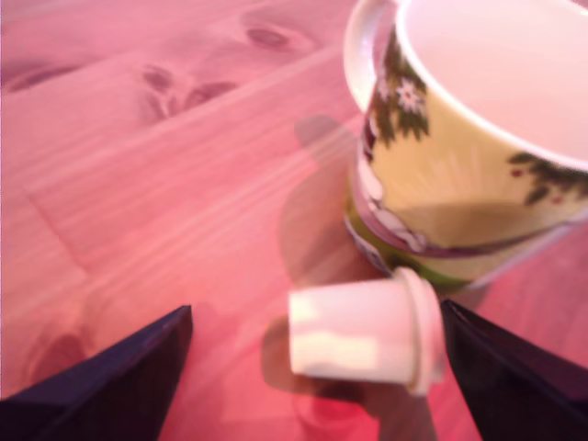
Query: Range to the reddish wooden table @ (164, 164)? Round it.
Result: 17 cm
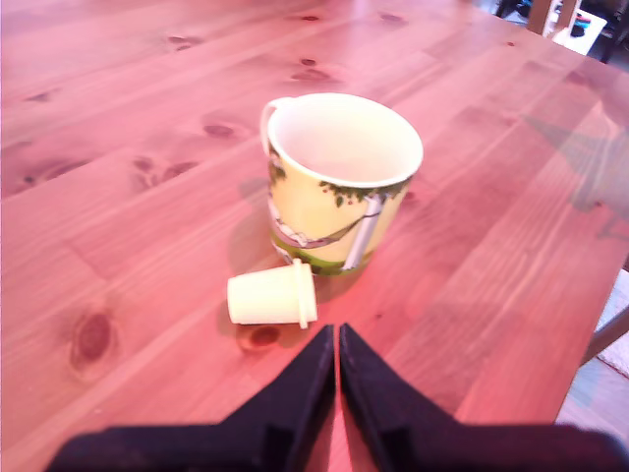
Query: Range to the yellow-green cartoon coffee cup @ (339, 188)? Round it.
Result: 21 cm
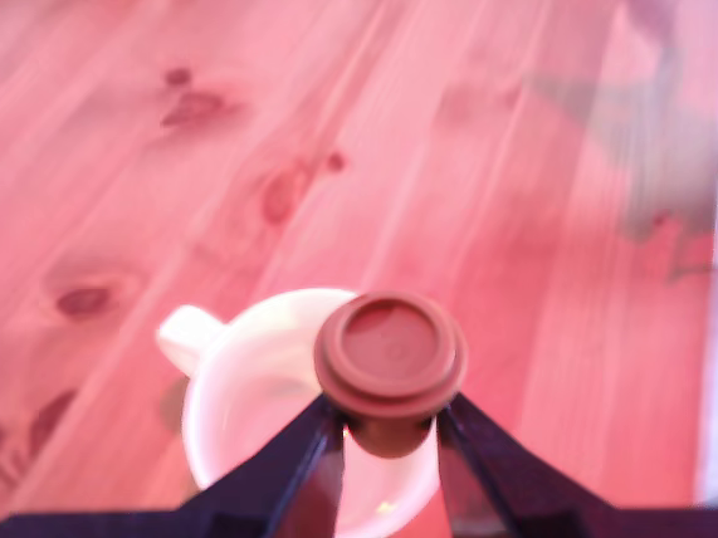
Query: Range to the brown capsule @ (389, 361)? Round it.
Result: 10 cm
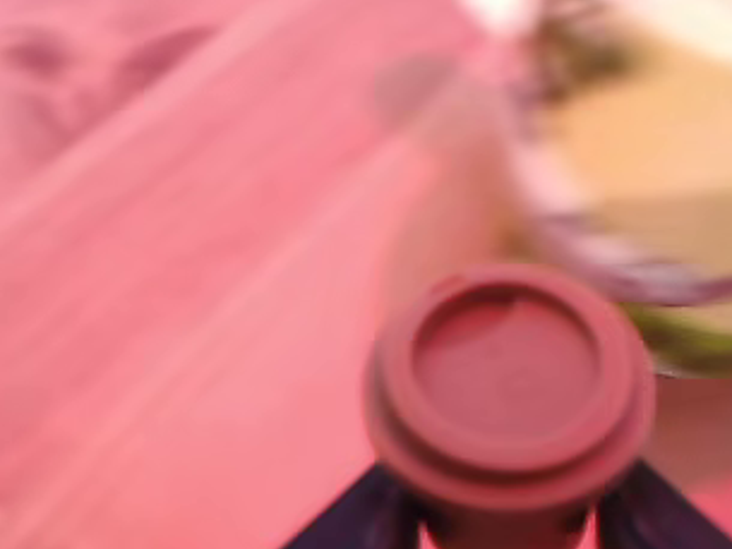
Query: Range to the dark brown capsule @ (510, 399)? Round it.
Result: 10 cm
